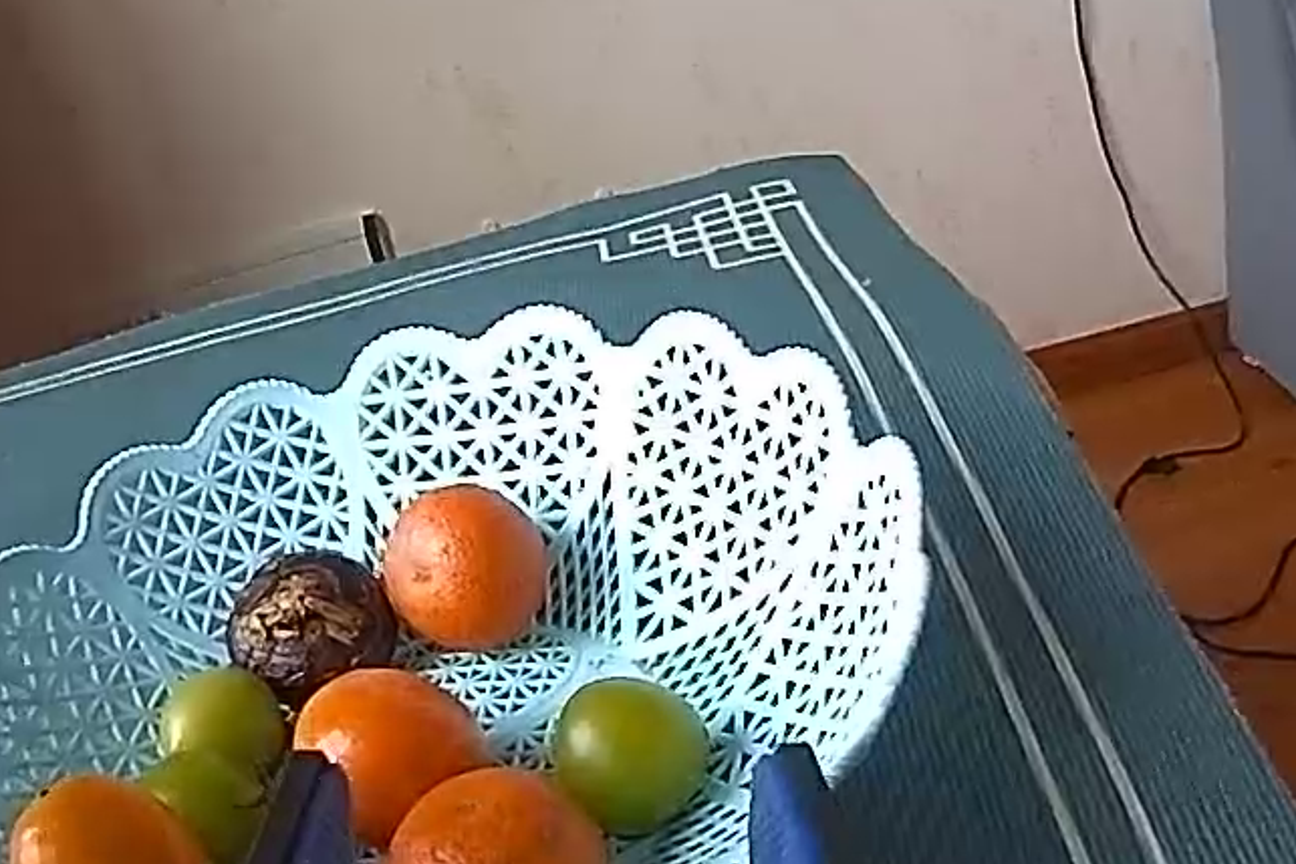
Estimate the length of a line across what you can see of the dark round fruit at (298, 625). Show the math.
Real size ≈ 4.0 cm
Opposite edges: (232, 659), (380, 585)
Size in pixels = sqrt((380 - 232)^2 + (659 - 585)^2) = 165 px
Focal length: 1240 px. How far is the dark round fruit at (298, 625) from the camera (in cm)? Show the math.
Depth = focal length * real size / size in pixels = 1240 * 4.0 / 165 = 30.1 cm
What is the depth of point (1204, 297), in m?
1.610
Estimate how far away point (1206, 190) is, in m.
1.533
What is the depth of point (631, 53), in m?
1.410
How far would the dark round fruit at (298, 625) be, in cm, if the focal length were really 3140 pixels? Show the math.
Depth = focal length * real size / size in pixels = 3140 * 4.0 / 165 = 76.1 cm
